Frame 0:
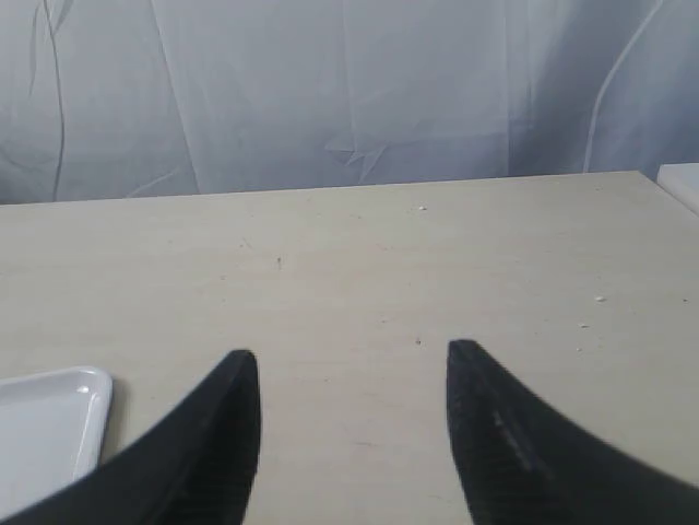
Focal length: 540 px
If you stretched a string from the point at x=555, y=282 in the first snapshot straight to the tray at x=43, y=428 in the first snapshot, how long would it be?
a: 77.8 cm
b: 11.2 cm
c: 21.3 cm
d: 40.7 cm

d: 40.7 cm

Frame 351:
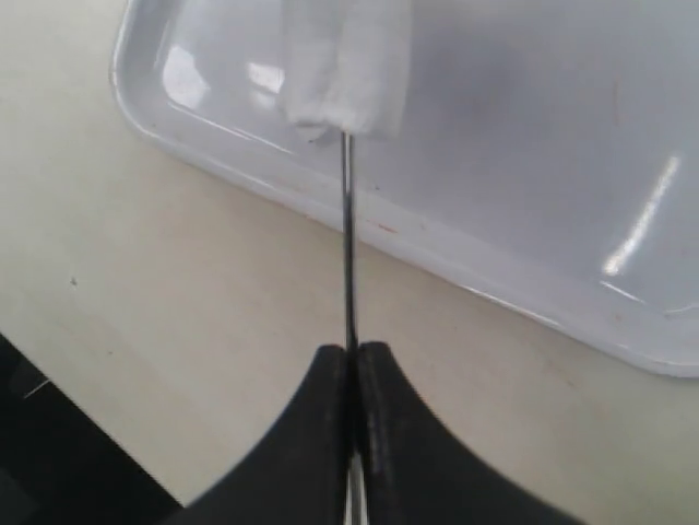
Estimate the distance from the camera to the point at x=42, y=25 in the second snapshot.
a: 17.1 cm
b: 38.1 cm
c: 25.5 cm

c: 25.5 cm

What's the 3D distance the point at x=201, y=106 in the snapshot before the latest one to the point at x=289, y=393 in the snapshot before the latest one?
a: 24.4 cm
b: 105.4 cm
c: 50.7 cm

c: 50.7 cm

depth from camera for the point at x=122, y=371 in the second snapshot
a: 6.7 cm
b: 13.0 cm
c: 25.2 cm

c: 25.2 cm

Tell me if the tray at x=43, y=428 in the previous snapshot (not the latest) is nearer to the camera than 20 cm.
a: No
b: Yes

a: No

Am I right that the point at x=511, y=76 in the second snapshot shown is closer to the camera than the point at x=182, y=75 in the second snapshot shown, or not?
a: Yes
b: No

a: Yes

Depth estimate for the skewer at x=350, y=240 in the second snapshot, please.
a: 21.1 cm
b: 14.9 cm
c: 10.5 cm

a: 21.1 cm

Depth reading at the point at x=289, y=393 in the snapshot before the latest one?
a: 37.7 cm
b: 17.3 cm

a: 37.7 cm

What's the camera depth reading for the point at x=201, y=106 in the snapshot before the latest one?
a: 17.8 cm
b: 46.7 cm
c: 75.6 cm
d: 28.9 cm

c: 75.6 cm

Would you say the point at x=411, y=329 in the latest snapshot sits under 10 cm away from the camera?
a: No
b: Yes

a: No

